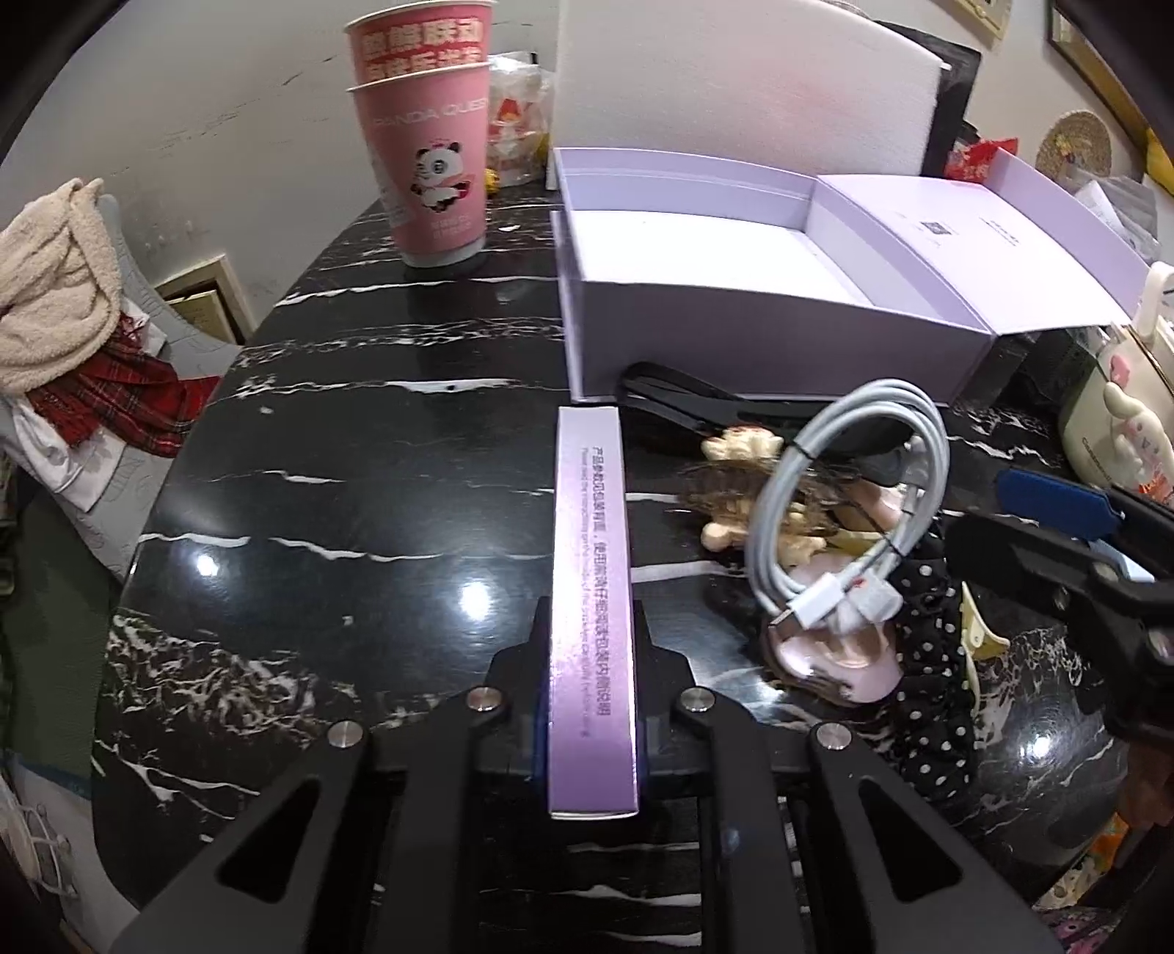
Of the long purple carton at (593, 780) and the lavender box at (797, 306), the one farther from the camera is the lavender box.
The long purple carton at (593, 780) is roughly 1.4 cm across.
